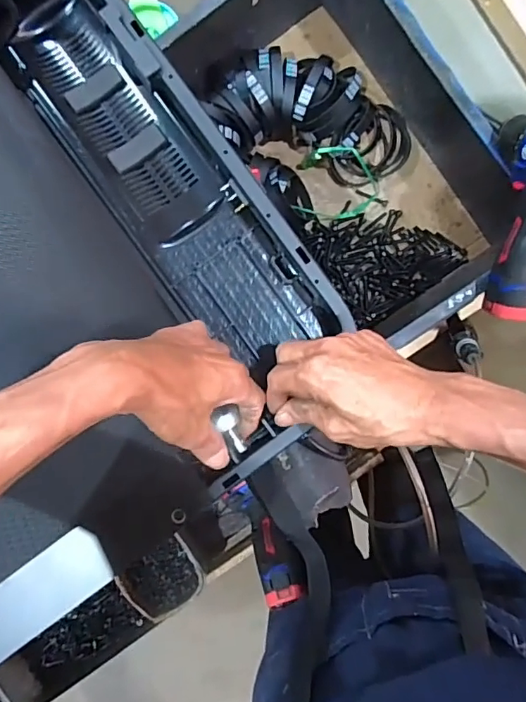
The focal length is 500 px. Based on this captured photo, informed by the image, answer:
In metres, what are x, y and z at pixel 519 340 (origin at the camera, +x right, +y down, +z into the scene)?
(0.479, -0.021, 0.955)

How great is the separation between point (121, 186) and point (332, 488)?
0.35m

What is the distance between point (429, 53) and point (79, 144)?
1.352ft

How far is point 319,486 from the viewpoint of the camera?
0.48 metres

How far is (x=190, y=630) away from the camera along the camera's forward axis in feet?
4.67

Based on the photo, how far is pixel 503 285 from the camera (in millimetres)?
566

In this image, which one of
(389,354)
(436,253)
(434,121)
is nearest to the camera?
(389,354)

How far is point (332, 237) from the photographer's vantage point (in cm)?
75.4

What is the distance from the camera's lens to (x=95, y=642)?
0.72 meters

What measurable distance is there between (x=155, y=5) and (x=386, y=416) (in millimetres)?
704

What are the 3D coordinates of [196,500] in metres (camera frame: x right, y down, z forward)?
(-0.057, 0.127, 0.432)

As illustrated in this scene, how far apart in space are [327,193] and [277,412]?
0.45 meters

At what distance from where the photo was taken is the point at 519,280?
0.55 meters

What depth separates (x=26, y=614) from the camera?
420mm

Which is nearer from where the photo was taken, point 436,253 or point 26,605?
point 26,605

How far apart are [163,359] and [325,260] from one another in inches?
18.53

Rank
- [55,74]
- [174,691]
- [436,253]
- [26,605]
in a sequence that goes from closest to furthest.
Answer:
[26,605] < [55,74] < [436,253] < [174,691]

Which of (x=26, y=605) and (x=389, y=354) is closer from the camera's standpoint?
(x=389, y=354)

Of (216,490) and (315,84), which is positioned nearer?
(216,490)

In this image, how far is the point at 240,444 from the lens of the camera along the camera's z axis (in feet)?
1.42

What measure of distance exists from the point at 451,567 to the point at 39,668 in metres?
0.63

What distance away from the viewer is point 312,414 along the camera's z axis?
1.303 ft

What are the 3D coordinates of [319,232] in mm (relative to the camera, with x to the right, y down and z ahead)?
(84, -178, 754)
